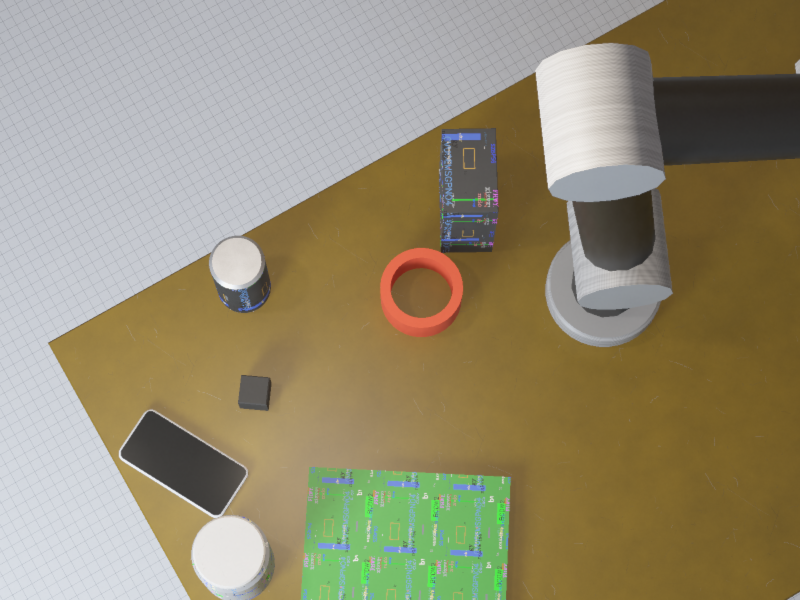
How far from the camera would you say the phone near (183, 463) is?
Roughly 7.8 feet

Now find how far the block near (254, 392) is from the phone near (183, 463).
Roughly 0.4 feet

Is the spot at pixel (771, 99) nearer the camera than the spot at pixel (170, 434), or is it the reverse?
The spot at pixel (771, 99)

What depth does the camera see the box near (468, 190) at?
Roughly 7.6 feet

